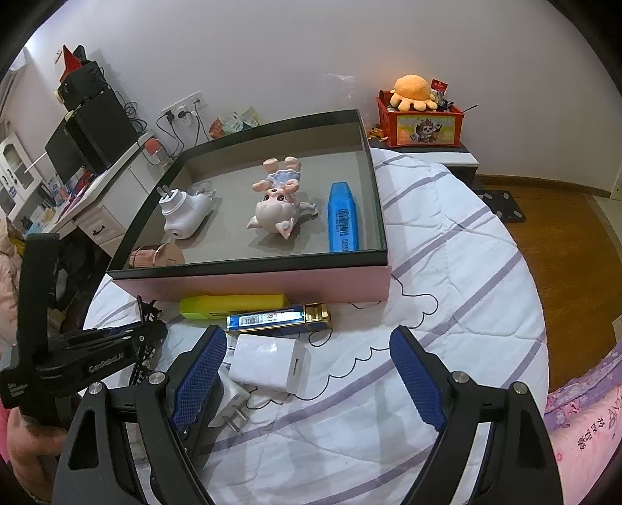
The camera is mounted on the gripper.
Say the depth of pixel (283, 331). Answer in a sentence. -> In this image, the depth of pixel (283, 331) is roughly 17.1 cm.
For this image, determine the depth of pixel (439, 138). Answer in a sentence. -> The depth of pixel (439, 138) is 75.7 cm.
From where this photo was taken, how far away is pixel (207, 202)? Answer in a sentence. -> Judging by eye, pixel (207, 202) is 27.2 cm from the camera.
